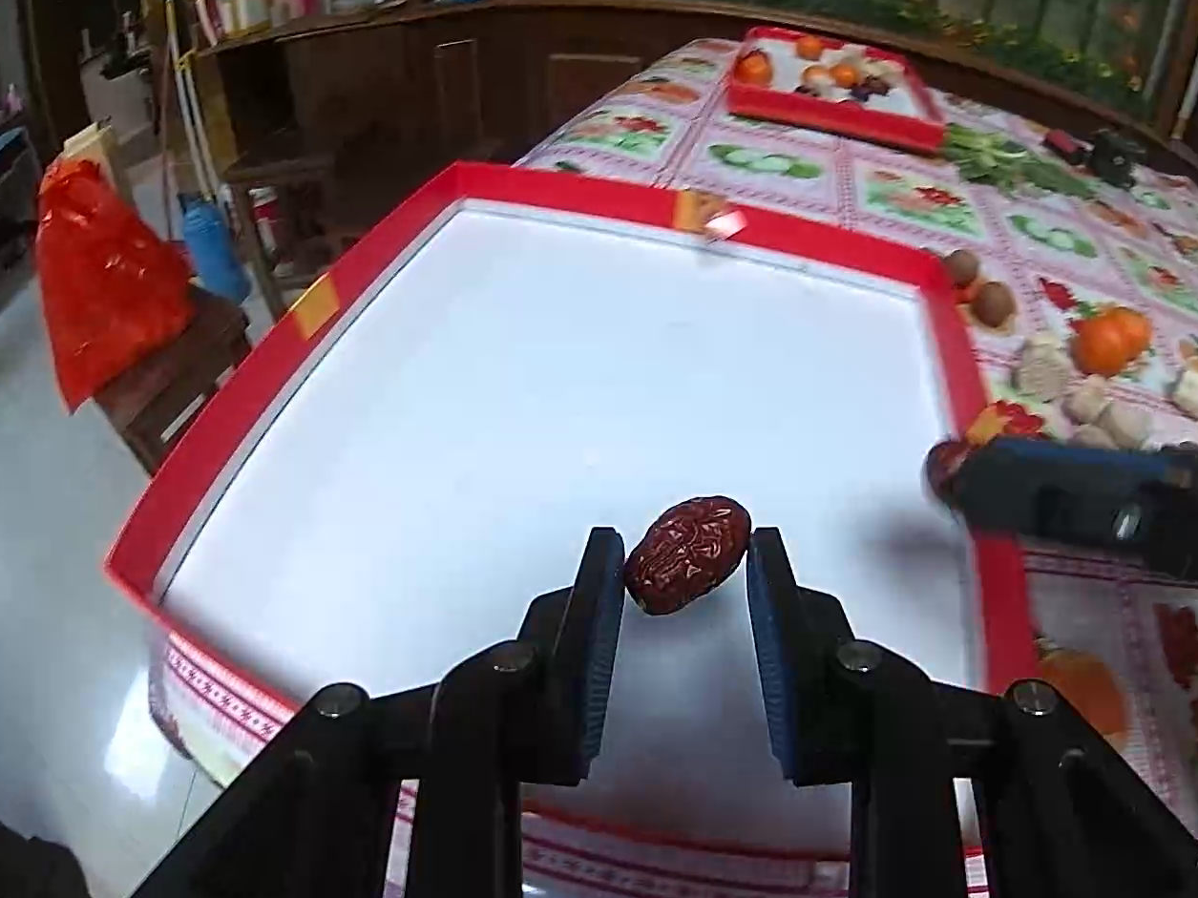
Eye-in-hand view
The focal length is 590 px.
the brown fruit at (x=693, y=545) or the red tray in front: brown fruit
the brown fruit at (x=693, y=545) overall length (cm): 2.9
estimated width of the brown fruit at (x=693, y=545) (cm): 1.9
